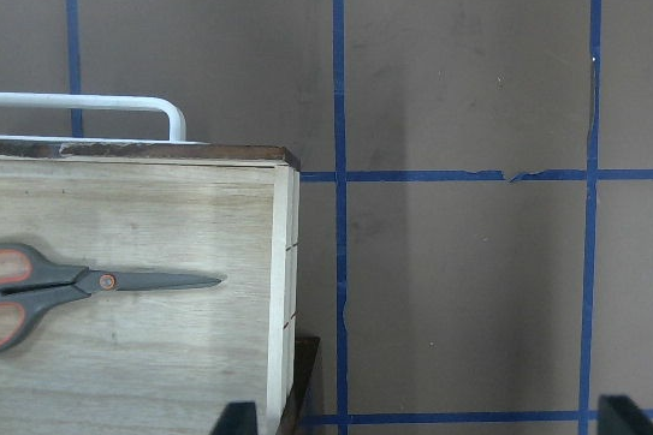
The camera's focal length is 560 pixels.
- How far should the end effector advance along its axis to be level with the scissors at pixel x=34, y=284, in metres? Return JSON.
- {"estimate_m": 0.244}
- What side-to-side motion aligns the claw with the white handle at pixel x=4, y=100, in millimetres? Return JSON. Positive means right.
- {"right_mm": -272}
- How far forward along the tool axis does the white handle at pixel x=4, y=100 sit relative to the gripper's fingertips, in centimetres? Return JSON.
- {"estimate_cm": 23.1}
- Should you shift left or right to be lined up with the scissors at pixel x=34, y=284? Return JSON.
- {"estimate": "left"}
